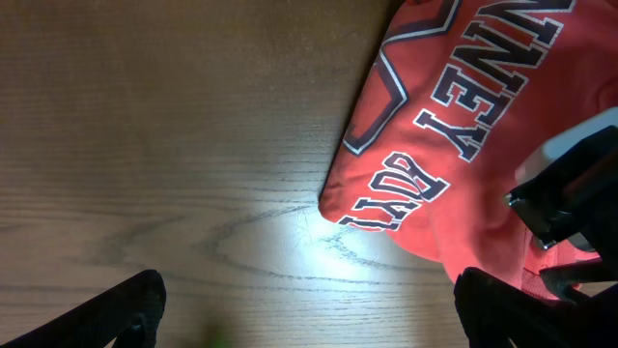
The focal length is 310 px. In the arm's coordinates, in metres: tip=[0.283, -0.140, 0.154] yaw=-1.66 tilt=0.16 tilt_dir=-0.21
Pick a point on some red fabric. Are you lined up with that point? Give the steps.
Red fabric: at (544, 111)
Going straight down, the gripper lands at: (306, 156)
Error right in the image ~ 0.150 m
Error up in the image ~ 0.043 m
Image right, in the arm's axes = (cos(yaw), sin(yaw)) = (cos(-1.66), sin(-1.66)) = (-0.089, -0.996)
Image up, in the arm's axes = (-sin(yaw), cos(yaw)) = (0.996, -0.089)
Move = error right * image right + error up * image up = 0.150 * (-0.089, -0.996) + 0.043 * (0.996, -0.089) = (0.029, -0.153) m
Goal = tip + move = (0.283, -0.140) + (0.029, -0.153) = (0.312, -0.293) m
Length of the move = sqrt(0.029**2 + (-0.153)**2) = 0.156 m
Lined up (within 0.02 m)? 0.156 >= 0.02, so no
